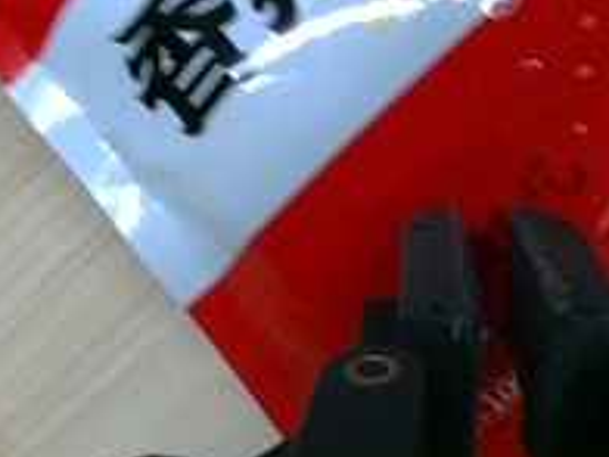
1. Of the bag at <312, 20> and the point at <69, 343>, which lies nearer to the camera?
The bag at <312, 20>
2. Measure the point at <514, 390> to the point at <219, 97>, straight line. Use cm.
About 6.3 cm
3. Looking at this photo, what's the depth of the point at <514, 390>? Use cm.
About 9.6 cm
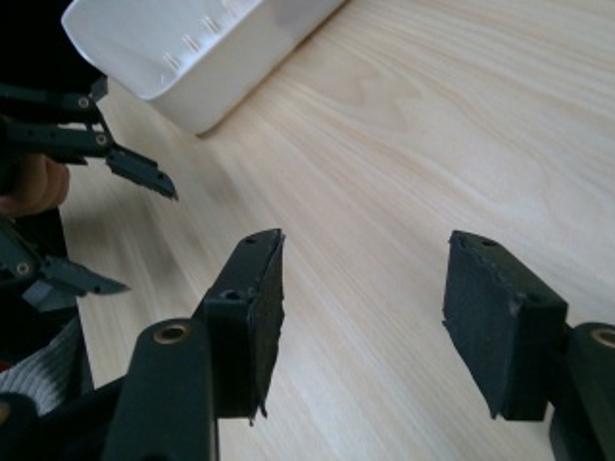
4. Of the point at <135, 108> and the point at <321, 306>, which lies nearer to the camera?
The point at <321, 306>
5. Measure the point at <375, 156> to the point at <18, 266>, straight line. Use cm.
About 19.4 cm
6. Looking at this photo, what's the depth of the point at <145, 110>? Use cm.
About 40.4 cm
